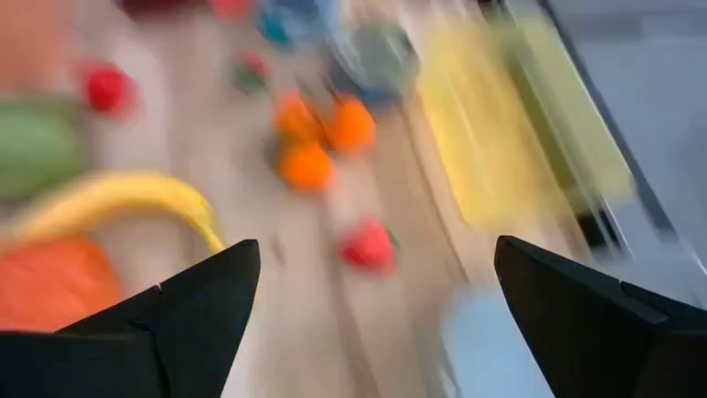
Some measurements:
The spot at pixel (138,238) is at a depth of 28.0 centimeters.
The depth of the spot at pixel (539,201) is 33.4 centimeters.
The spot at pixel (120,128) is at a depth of 31.2 centimeters.
